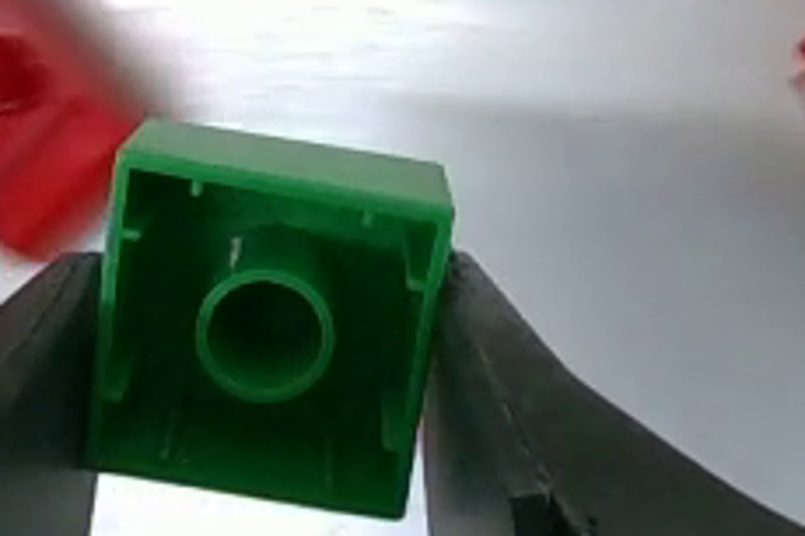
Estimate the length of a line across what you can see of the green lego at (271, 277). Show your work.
True size ≈ 3.5 cm
Endpoints: (236, 491), (294, 142)
Apparent size = sqrt((294 - 236)^2 + (491 - 142)^2) = 354 px
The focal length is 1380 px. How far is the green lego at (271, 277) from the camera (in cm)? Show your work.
Depth = focal length * true size / apparent size = 1380 * 3.5 / 354 = 13.6 cm
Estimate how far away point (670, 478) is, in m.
0.09
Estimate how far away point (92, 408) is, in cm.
13.1
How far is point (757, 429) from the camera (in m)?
0.22
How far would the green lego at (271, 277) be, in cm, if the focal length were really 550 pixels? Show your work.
Depth = focal length * true size / apparent size = 550 * 3.5 / 354 = 5.4 cm
